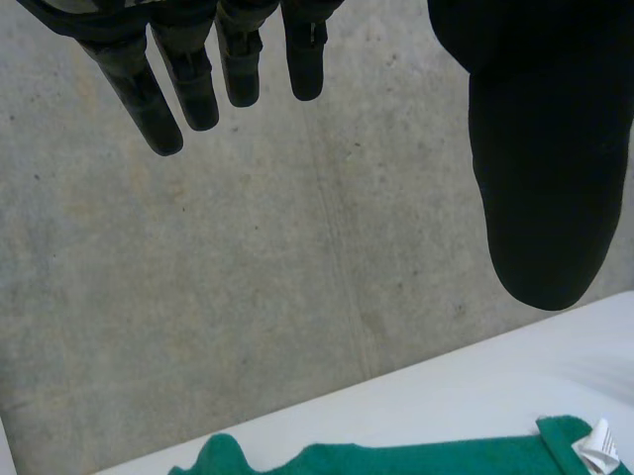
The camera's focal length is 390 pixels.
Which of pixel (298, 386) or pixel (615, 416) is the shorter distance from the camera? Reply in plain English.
Closer: pixel (615, 416)
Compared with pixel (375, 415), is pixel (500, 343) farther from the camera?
Yes.
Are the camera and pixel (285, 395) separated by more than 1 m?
No.
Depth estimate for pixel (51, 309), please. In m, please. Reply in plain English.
Approximately 0.595 m.
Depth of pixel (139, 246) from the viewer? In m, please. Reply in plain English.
About 0.624 m.
